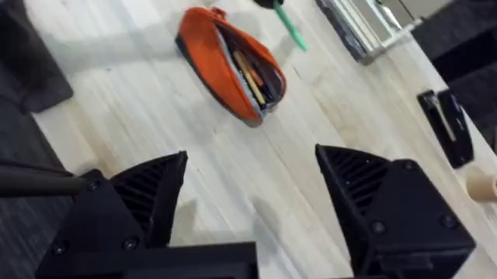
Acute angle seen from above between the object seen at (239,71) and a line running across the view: 44°
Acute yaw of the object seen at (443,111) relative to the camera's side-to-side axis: 72°
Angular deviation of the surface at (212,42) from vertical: 35°
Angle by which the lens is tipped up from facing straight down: 18°
